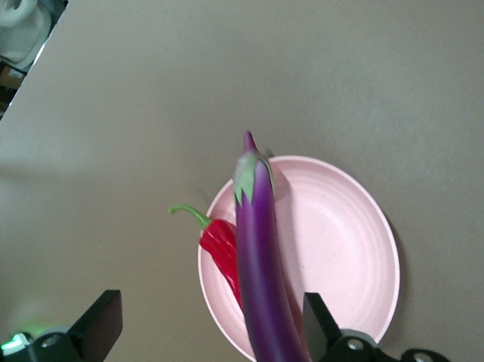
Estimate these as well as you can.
three-part end effector move to the purple eggplant - 0.049 m to the right; 0.070 m down; 0.069 m forward.
the pink plate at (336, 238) target offset from the gripper tips - 0.105 m to the right; 0.011 m up; 0.118 m forward.
wrist image vertical delta from the gripper axis to the chili pepper at (218, 240) - 0.003 m up.
camera-to-chili pepper at (218, 240) distance - 0.309 m.
